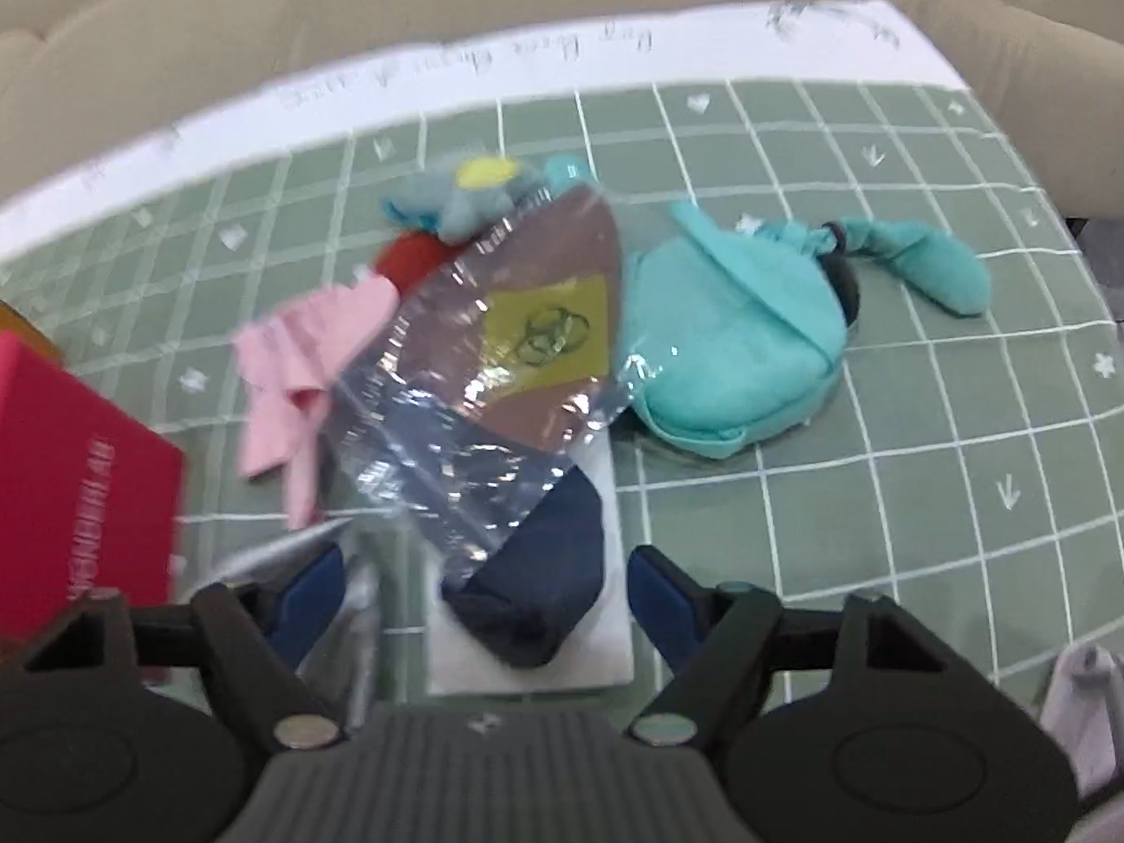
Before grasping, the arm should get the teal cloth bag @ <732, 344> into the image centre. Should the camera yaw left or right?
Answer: right
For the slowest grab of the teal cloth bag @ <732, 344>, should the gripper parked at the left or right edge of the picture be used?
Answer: left
